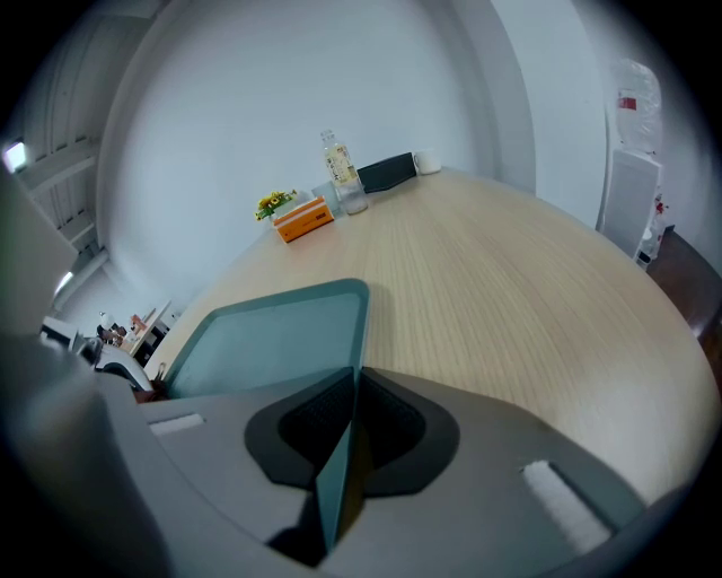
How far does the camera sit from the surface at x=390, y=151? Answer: Somewhere near 65.2 centimeters.
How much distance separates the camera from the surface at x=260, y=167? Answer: Roughly 70.9 centimeters.
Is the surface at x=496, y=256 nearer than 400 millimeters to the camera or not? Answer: Yes.
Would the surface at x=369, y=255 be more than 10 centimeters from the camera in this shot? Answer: Yes.
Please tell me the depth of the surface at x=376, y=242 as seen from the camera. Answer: 26.4 centimeters from the camera.
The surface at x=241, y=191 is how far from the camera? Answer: 78.8 centimeters, roughly.
